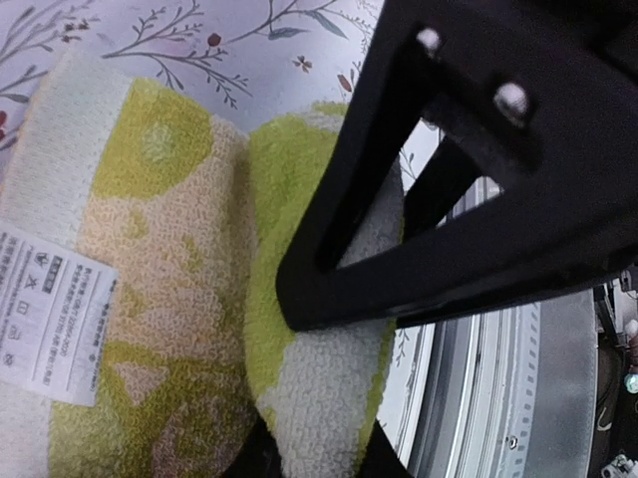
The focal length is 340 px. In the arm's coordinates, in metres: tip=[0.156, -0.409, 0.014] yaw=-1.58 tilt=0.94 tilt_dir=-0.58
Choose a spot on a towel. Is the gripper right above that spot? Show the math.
Towel: at (317, 382)
Where the gripper would land: (317, 406)
Gap right in the picture: about -0.021 m
Gap up in the picture: about 0.013 m
Picture right, in the arm's axes = (cos(yaw), sin(yaw)) = (cos(-1.58), sin(-1.58)) = (-0.009, -1.000)
Picture up, in the arm's axes = (-sin(yaw), cos(yaw)) = (1.000, -0.009)
Move = gap right * picture right + gap up * picture up = -0.021 * (-0.009, -1.000) + 0.013 * (1.000, -0.009) = (0.013, 0.021) m
New position = tip + move = (0.156, -0.409) + (0.013, 0.021) = (0.169, -0.388) m
Length of the move = sqrt(0.013^2 + 0.021^2) = 0.025 m
Lined up (within 0.02 m)? 0.025 >= 0.02, so no
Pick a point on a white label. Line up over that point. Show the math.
White label: at (56, 293)
Where the gripper would land: (317, 406)
Gap right in the picture: about -0.072 m
Gap up in the picture: about 0.027 m
Picture right, in the arm's axes = (cos(yaw), sin(yaw)) = (cos(-1.58), sin(-1.58)) = (-0.009, -1.000)
Picture up, in the arm's axes = (-sin(yaw), cos(yaw)) = (1.000, -0.009)
Move = gap right * picture right + gap up * picture up = -0.072 * (-0.009, -1.000) + 0.027 * (1.000, -0.009) = (0.028, 0.072) m
New position = tip + move = (0.156, -0.409) + (0.028, 0.072) = (0.184, -0.337) m
Length of the move = sqrt(0.028^2 + 0.072^2) = 0.077 m
Lined up before moving (within 0.02 m)? 0.077 >= 0.02, so no
